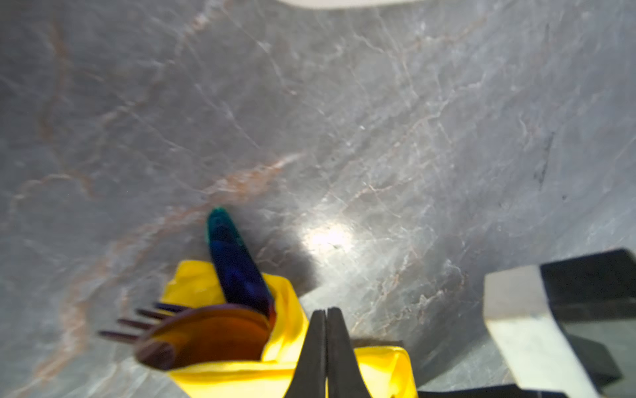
Horizontal alignment with the blue knife blade at pixel [234, 261] requires moving which way, left or right?
=> left
distance camera the blue knife blade at pixel [234, 261]
Report lengths in centimetres. No need to be exact.
=> approx. 9 cm
